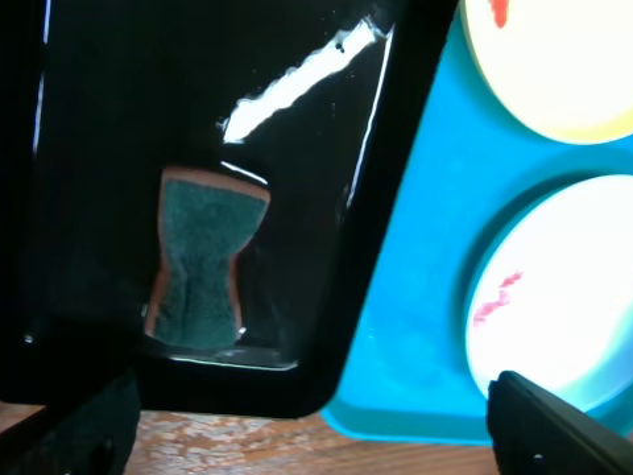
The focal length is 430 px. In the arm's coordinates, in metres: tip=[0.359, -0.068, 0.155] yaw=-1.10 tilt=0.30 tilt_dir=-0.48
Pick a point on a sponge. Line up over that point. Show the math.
Sponge: pixel (212, 205)
Where the gripper would land: (249, 230)
Offset right in the picture: about -0.018 m
Offset up in the picture: about 0.015 m
Picture right, in the arm's axes = (cos(yaw), sin(yaw)) = (cos(-1.10), sin(-1.10)) = (0.454, -0.891)
Picture up, in the arm's axes = (-sin(yaw), cos(yaw)) = (0.891, 0.454)
Move = offset right * picture right + offset up * picture up = -0.018 * (0.454, -0.891) + 0.015 * (0.891, 0.454) = (0.005, 0.023) m
Goal = tip + move = (0.359, -0.068) + (0.005, 0.023) = (0.364, -0.045) m
Length of the move = sqrt(0.005^2 + 0.023^2) = 0.024 m
Lined up to begin with (within 0.02 m)? 0.024 >= 0.02, so no
